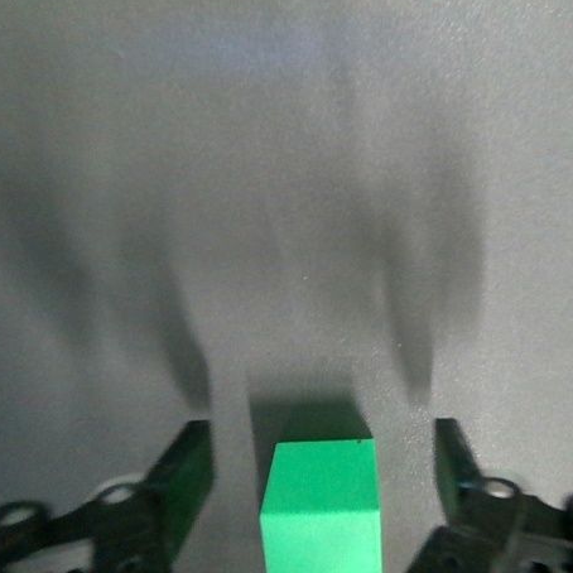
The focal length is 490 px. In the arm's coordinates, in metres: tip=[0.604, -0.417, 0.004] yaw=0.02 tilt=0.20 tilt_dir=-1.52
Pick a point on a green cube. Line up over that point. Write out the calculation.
Green cube: at (321, 504)
Where the gripper would land: (324, 460)
Gap right in the image ≈ 0.000 m
Gap up in the image ≈ 0.001 m
Image right, in the arm's axes = (cos(yaw), sin(yaw)) = (cos(0.02), sin(0.02)) = (1.000, 0.020)
Image up, in the arm's axes = (-sin(yaw), cos(yaw)) = (-0.020, 1.000)
Move = gap right × image right + gap up × image up = 0.000 × (1.000, 0.020) + 0.001 × (-0.020, 1.000) = (0.000, 0.001) m
New position = tip + move = (0.604, -0.417) + (0.000, 0.001) = (0.604, -0.416) m
Distance to move = √(0.000² + 0.001²) = 0.001 m
Lined up to begin with (within 0.02 m)? 0.001 < 0.02, so yes
